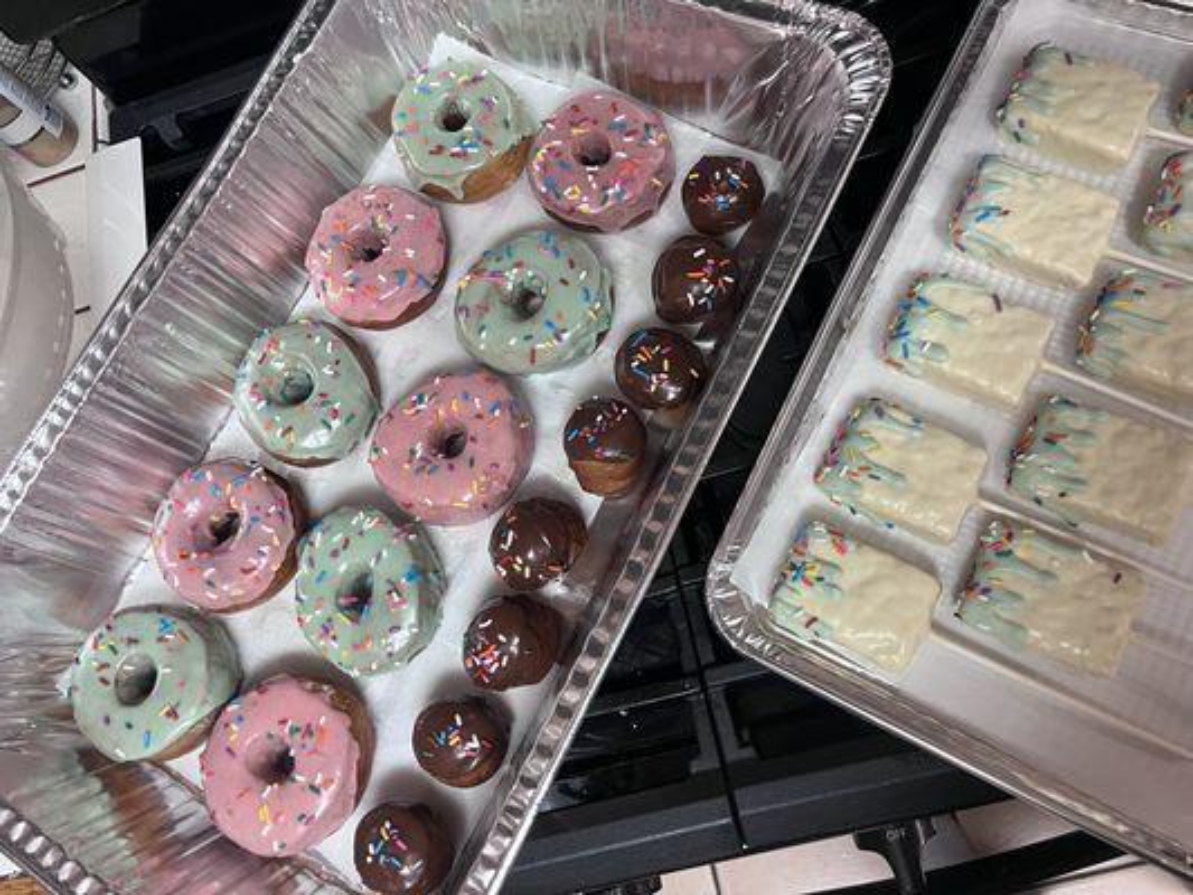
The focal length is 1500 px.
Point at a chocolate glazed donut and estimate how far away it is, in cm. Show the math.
Location: (605, 446)
Endpoints: (600, 399), (612, 495)
Apparent span = √((612 - 600)² + (495 - 399)²) = 97 px
True span ≈ 4.9 cm
Depth = focal length × true span / apparent span = 1500 × 4.9 / 97 = 75.8 cm
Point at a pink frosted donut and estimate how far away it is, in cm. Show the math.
Location: (285, 766)
Endpoints: (231, 840), (341, 690)
Apparent span = √((341 - 231)² + (840 - 690)²) = 186 px
True span ≈ 9.2 cm
Depth = focal length × true span / apparent span = 1500 × 9.2 / 186 = 74.2 cm
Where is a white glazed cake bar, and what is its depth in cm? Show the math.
Location: (1050, 598)
Endpoints: (974, 564), (1129, 632)
Apparent span = √((1129 - 974)² + (632 - 564)²) = 169 px
True span ≈ 7.8 cm
Depth = focal length × true span / apparent span = 1500 × 7.8 / 169 = 69.2 cm
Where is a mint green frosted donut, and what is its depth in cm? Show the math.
Location: (151, 681)
Endpoints: (77, 723), (227, 636)
Apparent span = √((227 - 77)² + (723 - 636)²) = 173 px
True span ≈ 8.9 cm
Depth = focal length × true span / apparent span = 1500 × 8.9 / 173 = 77.2 cm
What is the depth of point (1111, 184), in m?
0.771
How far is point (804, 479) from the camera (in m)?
0.749
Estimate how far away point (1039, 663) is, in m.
0.707
